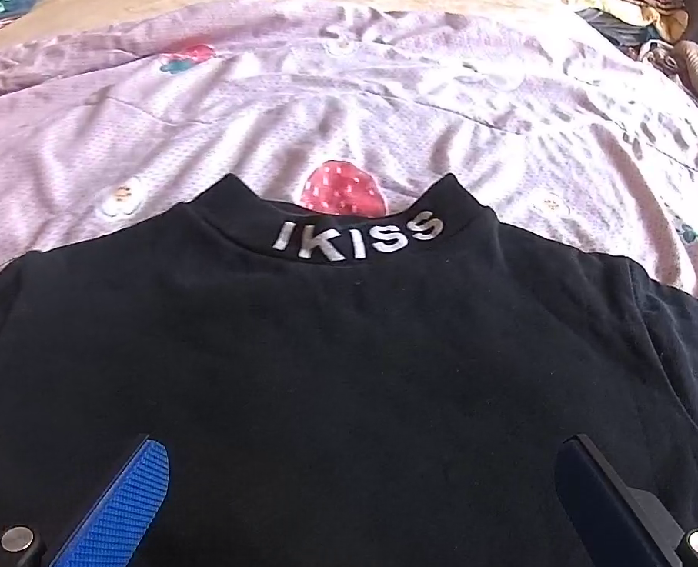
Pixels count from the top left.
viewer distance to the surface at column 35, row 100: 35 centimetres.
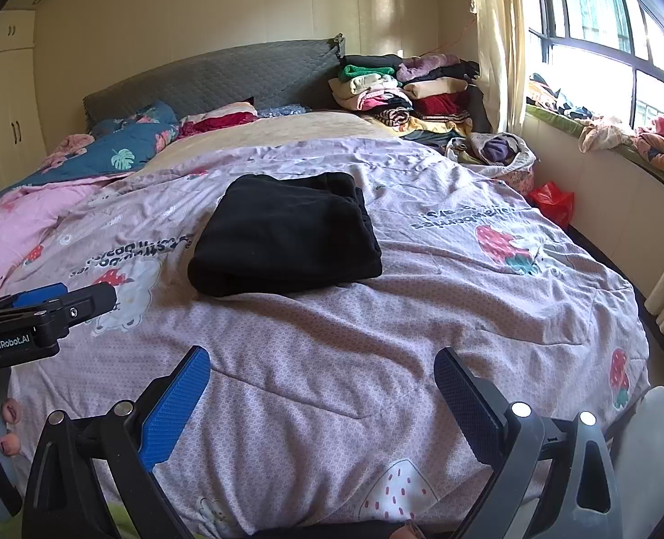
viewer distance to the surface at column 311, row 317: 24 centimetres.
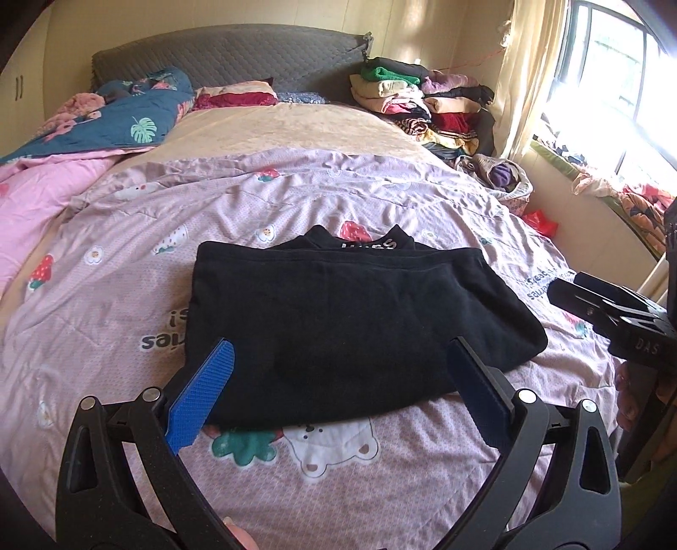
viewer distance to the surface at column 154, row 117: 63 centimetres.
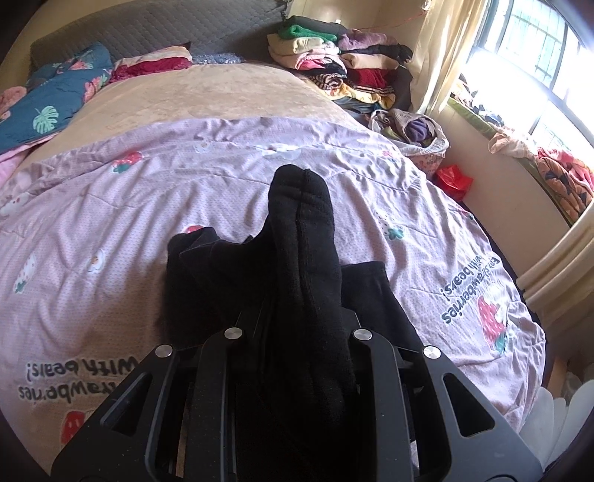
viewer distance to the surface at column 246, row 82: 80 centimetres.
